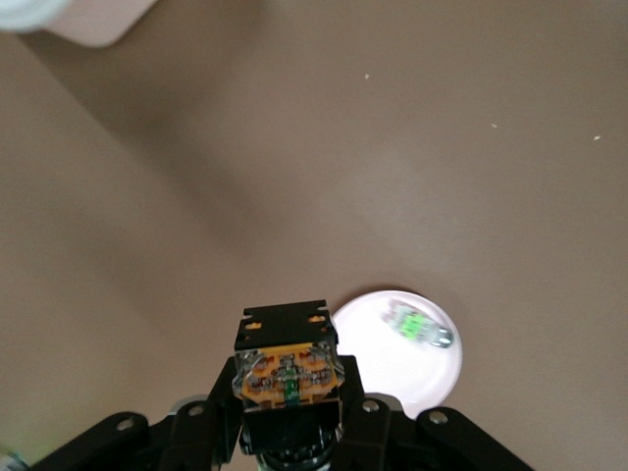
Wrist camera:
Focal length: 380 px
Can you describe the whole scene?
The camera looks at a plain brown surface with a few tiny pale specks and soft shadows on it. Black robot parts with a clear-cased orange circuit board fill the bottom, next to a round white object with a small clear and green item on it. A blurry pale object pokes into the top left corner.
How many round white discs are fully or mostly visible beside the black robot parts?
There is one round white disc.
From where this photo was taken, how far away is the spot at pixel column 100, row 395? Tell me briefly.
Looks like 0.521 meters.
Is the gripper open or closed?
I can't tell whether the gripper is open or closed, because its jaw tips aren't clearly visible.
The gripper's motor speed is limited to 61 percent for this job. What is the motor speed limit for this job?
The motor speed limit is 61 percent.
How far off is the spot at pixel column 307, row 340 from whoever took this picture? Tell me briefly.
It's roughly 0.125 meters from the lens.
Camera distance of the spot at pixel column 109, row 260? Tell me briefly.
Depth: 0.491 meters.
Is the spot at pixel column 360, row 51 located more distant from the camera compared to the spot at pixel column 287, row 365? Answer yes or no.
Yes.
